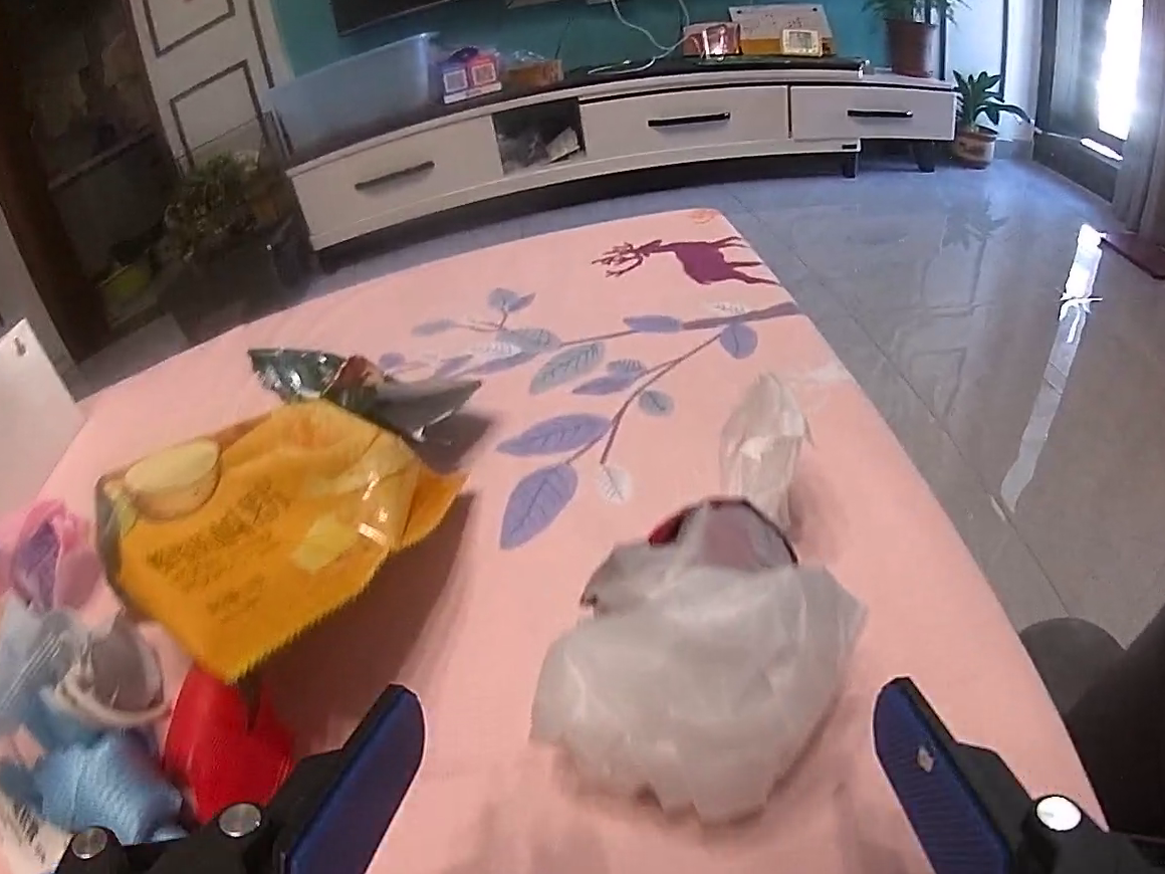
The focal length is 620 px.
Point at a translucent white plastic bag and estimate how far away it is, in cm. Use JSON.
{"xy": [692, 696], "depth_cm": 12.3}
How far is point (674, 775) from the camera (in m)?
0.128
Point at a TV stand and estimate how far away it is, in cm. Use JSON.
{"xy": [675, 112], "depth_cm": 147.4}
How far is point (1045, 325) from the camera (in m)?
1.051
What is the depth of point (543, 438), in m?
0.262
